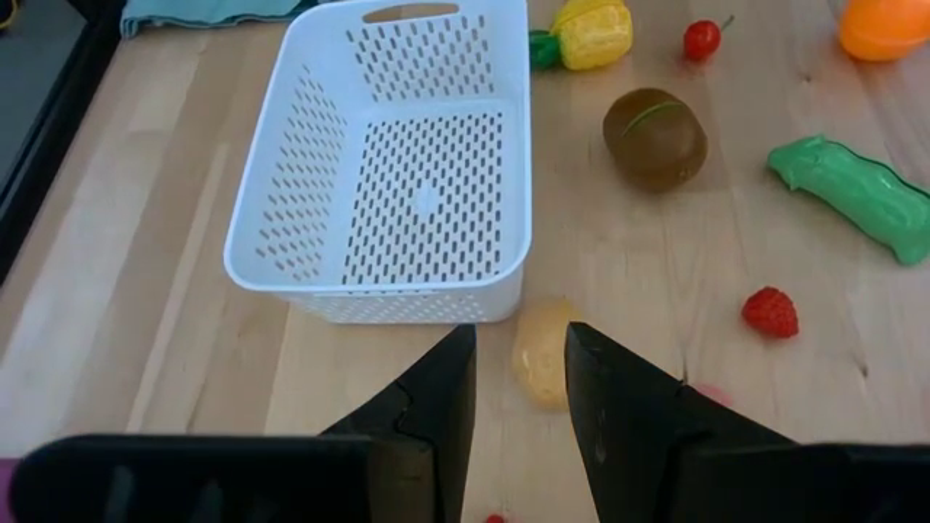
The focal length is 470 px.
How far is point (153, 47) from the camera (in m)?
0.433
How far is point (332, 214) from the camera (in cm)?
31.0
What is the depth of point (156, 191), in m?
0.358
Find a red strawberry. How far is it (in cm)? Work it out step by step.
Location: (770, 314)
Endpoints: (758, 330), (789, 299)
Size in the image = sqrt((789 - 758)^2 + (330 - 299)^2) = 44 px
Actual size: about 2.2 cm
Distance = focal length * actual size / size in the image = 470 * 2.2 / 44 = 23.5 cm
